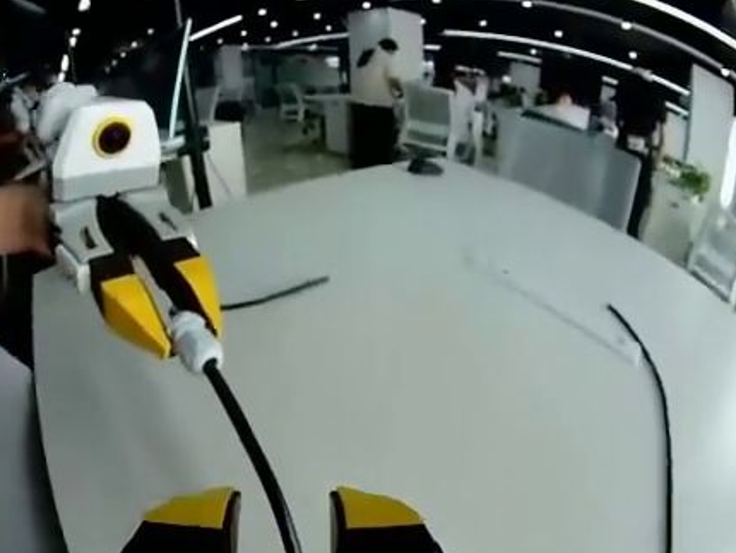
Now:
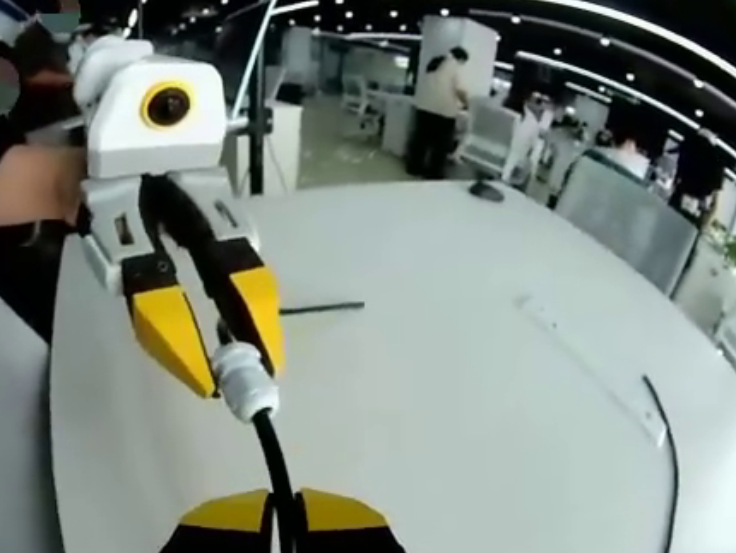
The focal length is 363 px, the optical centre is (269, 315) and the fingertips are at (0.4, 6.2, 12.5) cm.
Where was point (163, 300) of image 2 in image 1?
[125, 285]
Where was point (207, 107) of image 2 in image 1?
[144, 134]
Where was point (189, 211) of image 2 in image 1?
[137, 221]
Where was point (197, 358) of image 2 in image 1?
[155, 325]
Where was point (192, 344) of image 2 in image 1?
[150, 314]
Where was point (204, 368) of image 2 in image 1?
[161, 333]
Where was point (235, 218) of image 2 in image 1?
[174, 223]
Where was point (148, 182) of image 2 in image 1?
[102, 202]
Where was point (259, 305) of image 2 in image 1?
[199, 283]
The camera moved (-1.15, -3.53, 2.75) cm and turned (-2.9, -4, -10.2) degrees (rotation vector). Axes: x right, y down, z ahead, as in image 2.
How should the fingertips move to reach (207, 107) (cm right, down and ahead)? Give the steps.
In image 1: (144, 134)
Lens distortion: too large to triangulate
Depth ≈ 16.4 cm
Right of the camera ≈ -3.2 cm
Down from the camera ≈ -10.8 cm
Offset = (right, down, depth) − fingertips = (-3.2, -10.8, 16.4) − (0.4, 6.2, 12.5) = (-3.6, -17.0, 3.9) cm
Between the fingers? no
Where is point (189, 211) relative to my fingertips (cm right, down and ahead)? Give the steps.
In image 1: (137, 221)
Lens distortion: too large to triangulate
Depth ≈ 18.5 cm
Right of the camera ≈ -4.3 cm
Down from the camera ≈ -5.6 cm
Offset = (right, down, depth) − fingertips = (-4.3, -5.6, 18.5) − (0.4, 6.2, 12.5) = (-4.7, -11.8, 6.0) cm
Between the fingers? no
